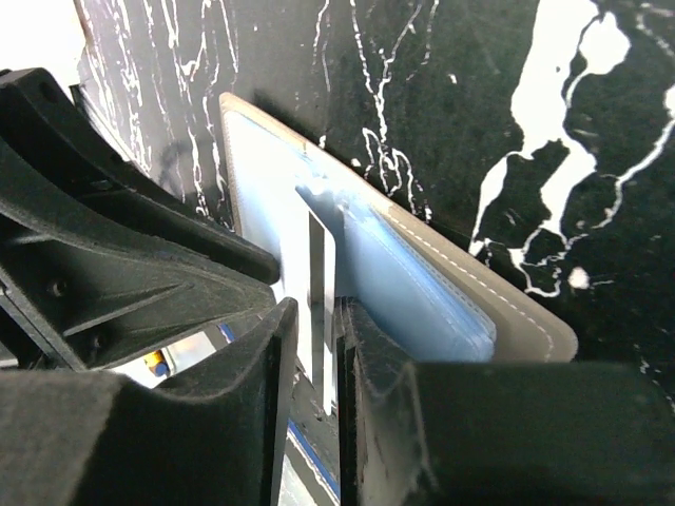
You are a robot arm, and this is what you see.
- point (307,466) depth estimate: 28.2 cm
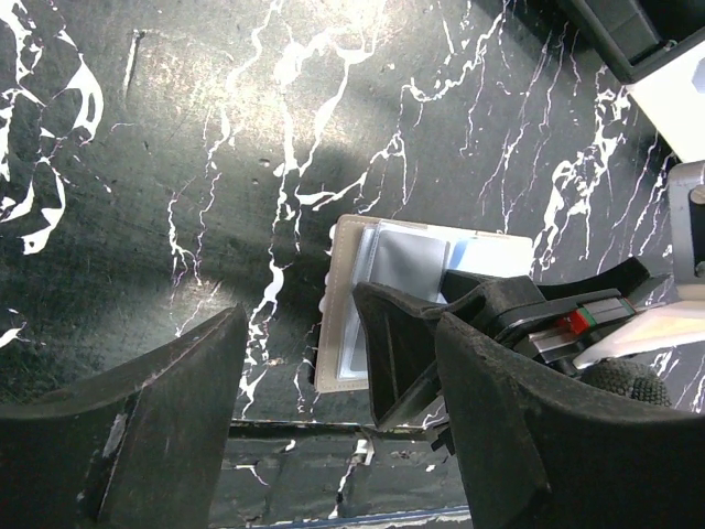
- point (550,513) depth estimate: 7.1 cm
